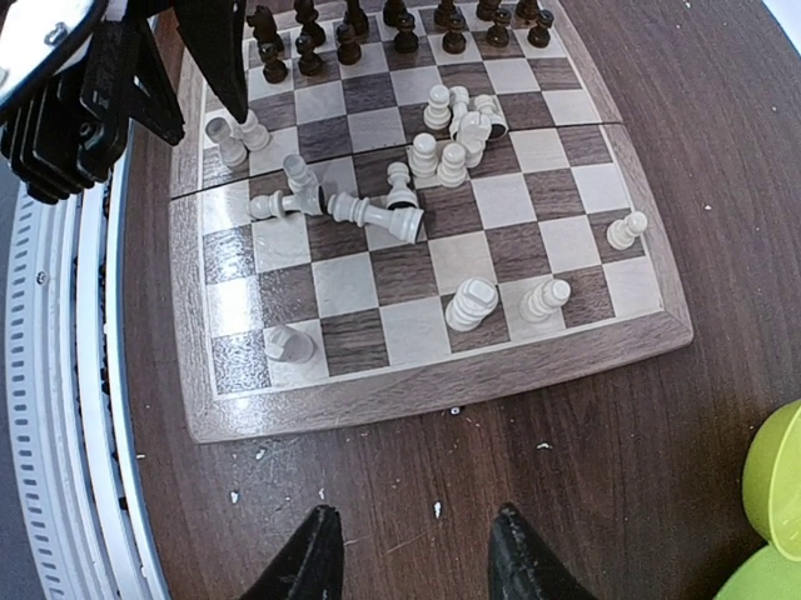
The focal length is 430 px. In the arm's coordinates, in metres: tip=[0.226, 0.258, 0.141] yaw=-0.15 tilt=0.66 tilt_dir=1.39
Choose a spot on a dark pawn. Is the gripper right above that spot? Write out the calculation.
Dark pawn: at (277, 71)
Where the gripper would land: (408, 456)
Error right in the image: about -0.080 m
Error up in the image: about 0.228 m
Image right, in the arm's axes = (cos(yaw), sin(yaw)) = (cos(-0.15), sin(-0.15)) = (0.989, -0.149)
Image up, in the arm's axes = (-sin(yaw), cos(yaw)) = (0.149, 0.989)
Move = error right * image right + error up * image up = -0.080 * (0.989, -0.149) + 0.228 * (0.149, 0.989) = (-0.045, 0.237) m
Target = tip + move = (0.226, 0.258) + (-0.045, 0.237) = (0.181, 0.495) m
Length of the move = sqrt((-0.045)^2 + 0.237^2) = 0.241 m
Lined up (within 0.02 m)? 0.241 >= 0.02, so no
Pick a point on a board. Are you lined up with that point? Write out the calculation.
Board: at (530, 218)
Where the gripper would land: (408, 456)
Error right in the image: about 0.067 m
Error up in the image: about 0.124 m
Image right, in the arm's axes = (cos(yaw), sin(yaw)) = (cos(-0.15), sin(-0.15)) = (0.989, -0.149)
Image up, in the arm's axes = (-sin(yaw), cos(yaw)) = (0.149, 0.989)
Move = error right * image right + error up * image up = 0.067 * (0.989, -0.149) + 0.124 * (0.149, 0.989) = (0.085, 0.113) m
Target = tip + move = (0.226, 0.258) + (0.085, 0.113) = (0.311, 0.371) m
Length of the move = sqrt(0.085^2 + 0.113^2) = 0.141 m
Lined up (within 0.02 m)? 0.141 >= 0.02, so no
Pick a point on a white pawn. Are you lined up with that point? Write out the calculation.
White pawn: at (621, 234)
Where the gripper would land: (408, 456)
Error right in the image: about 0.116 m
Error up in the image: about 0.112 m
Image right, in the arm's axes = (cos(yaw), sin(yaw)) = (cos(-0.15), sin(-0.15)) = (0.989, -0.149)
Image up, in the arm's axes = (-sin(yaw), cos(yaw)) = (0.149, 0.989)
Move = error right * image right + error up * image up = 0.116 * (0.989, -0.149) + 0.112 * (0.149, 0.989) = (0.131, 0.093) m
Target = tip + move = (0.226, 0.258) + (0.131, 0.093) = (0.357, 0.351) m
Length of the move = sqrt(0.131^2 + 0.093^2) = 0.161 m
Lined up (within 0.02 m)? 0.161 >= 0.02, so no
